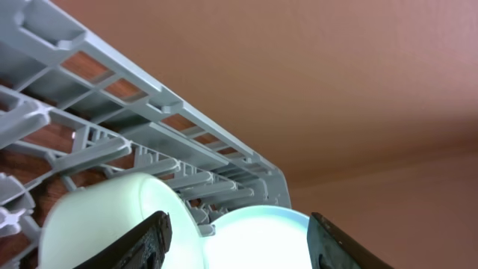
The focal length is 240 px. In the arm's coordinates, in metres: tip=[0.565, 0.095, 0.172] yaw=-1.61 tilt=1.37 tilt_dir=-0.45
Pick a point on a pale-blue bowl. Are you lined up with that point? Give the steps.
Pale-blue bowl: pixel (90, 220)
Going straight down, the gripper lands at: (62, 251)
Error right in the image ≈ 0.003 m
Error up in the image ≈ 0.017 m
Image right, in the arm's axes = (cos(yaw), sin(yaw)) = (cos(-1.61), sin(-1.61)) = (-0.039, -0.999)
Image up, in the arm's axes = (-sin(yaw), cos(yaw)) = (0.999, -0.039)
Move = error right * image right + error up * image up = 0.003 * (-0.039, -0.999) + 0.017 * (0.999, -0.039) = (0.017, -0.004) m
Target = tip + move = (0.565, 0.095) + (0.017, -0.004) = (0.582, 0.091) m
Distance to move = sqrt(0.017^2 + (-0.004)^2) = 0.017 m
Lined up (within 0.02 m)? 0.017 < 0.02, so yes
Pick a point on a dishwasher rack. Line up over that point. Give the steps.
Dishwasher rack: pixel (113, 83)
Going straight down, the gripper lands at: (62, 251)
Error right in the image ≈ -0.022 m (measured in the arm's xy plane; from this camera angle, the point appears right of the landing spot)
Error up in the image ≈ 0.114 m
Image right, in the arm's axes = (cos(yaw), sin(yaw)) = (cos(-1.61), sin(-1.61)) = (-0.039, -0.999)
Image up, in the arm's axes = (-sin(yaw), cos(yaw)) = (0.999, -0.039)
Move = error right * image right + error up * image up = -0.022 * (-0.039, -0.999) + 0.114 * (0.999, -0.039) = (0.115, 0.018) m
Target = tip + move = (0.565, 0.095) + (0.115, 0.018) = (0.680, 0.113) m
Distance to move = sqrt(0.115^2 + 0.018^2) = 0.116 m
Already lined up (within 0.02 m)? 0.116 >= 0.02, so no
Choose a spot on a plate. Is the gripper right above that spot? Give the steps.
Plate: pixel (258, 239)
Going straight down, the gripper lands at: (62, 251)
Error right in the image ≈ 0.176 m
Error up in the image ≈ 0.047 m
Image right, in the arm's axes = (cos(yaw), sin(yaw)) = (cos(-1.61), sin(-1.61)) = (-0.039, -0.999)
Image up, in the arm's axes = (-sin(yaw), cos(yaw)) = (0.999, -0.039)
Move = error right * image right + error up * image up = 0.176 * (-0.039, -0.999) + 0.047 * (0.999, -0.039) = (0.040, -0.178) m
Target = tip + move = (0.565, 0.095) + (0.040, -0.178) = (0.605, -0.083) m
Distance to move = sqrt(0.040^2 + (-0.178)^2) = 0.182 m
Lined up (within 0.02 m)? 0.182 >= 0.02, so no
